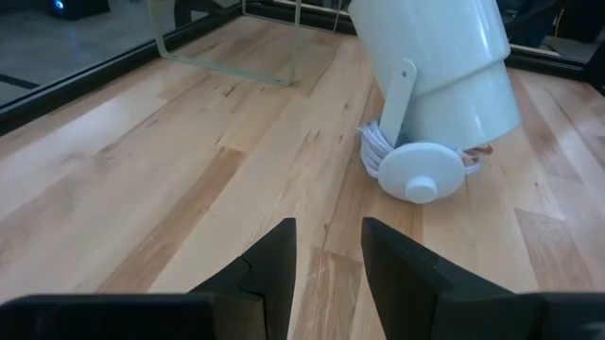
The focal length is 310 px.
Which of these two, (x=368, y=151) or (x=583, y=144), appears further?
(x=583, y=144)

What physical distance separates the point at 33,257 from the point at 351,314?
0.717 ft

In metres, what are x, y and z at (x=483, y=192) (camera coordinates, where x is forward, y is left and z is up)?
(0.309, -0.182, -0.020)

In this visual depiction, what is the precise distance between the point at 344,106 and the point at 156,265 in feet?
0.98

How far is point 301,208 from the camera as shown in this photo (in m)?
0.27

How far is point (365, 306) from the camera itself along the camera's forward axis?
0.21 metres

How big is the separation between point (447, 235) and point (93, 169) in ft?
1.05

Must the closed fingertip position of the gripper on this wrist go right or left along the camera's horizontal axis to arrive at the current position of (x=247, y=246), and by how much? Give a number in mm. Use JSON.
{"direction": "left", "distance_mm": 54}

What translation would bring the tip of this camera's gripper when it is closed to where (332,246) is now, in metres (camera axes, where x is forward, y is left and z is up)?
(0.131, -0.012, -0.038)

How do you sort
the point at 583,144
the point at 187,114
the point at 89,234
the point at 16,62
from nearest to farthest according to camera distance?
the point at 89,234
the point at 187,114
the point at 583,144
the point at 16,62

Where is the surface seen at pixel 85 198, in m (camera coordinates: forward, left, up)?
(0.249, 0.180, -0.021)

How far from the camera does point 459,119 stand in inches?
9.56

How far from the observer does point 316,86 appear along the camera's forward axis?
17.70 inches

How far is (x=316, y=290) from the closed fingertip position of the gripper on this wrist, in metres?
0.12

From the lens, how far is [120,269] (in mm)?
207

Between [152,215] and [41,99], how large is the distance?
0.708ft

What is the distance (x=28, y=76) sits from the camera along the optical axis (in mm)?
2027

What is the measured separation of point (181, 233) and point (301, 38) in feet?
1.63

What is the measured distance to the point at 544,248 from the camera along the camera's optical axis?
0.26 m

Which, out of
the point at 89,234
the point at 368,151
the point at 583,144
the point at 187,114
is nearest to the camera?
the point at 89,234

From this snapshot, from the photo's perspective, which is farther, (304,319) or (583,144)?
(583,144)

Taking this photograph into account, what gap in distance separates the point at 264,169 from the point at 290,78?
207 millimetres

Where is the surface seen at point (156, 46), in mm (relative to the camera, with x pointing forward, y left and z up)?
(466, 227, 194)

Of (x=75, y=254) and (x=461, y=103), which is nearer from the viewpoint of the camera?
(x=75, y=254)

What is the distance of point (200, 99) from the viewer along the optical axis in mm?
386

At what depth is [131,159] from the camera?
0.29 metres

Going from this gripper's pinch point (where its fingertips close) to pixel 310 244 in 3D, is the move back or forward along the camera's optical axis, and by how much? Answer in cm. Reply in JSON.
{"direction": "forward", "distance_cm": 13.0}
